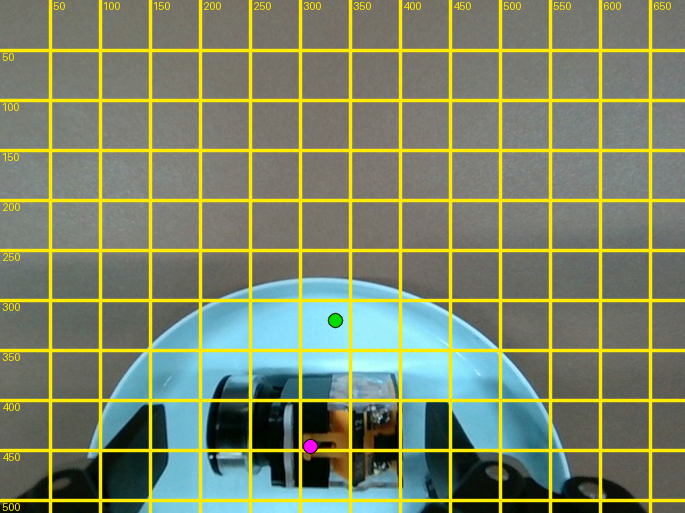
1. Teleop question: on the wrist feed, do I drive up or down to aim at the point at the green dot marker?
up
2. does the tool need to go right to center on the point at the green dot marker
yes
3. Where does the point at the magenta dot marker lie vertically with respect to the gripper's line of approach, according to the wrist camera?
down: 0.1 in
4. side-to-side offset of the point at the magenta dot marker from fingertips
right: 0.2 in
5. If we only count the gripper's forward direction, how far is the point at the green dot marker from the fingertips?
0.4 in
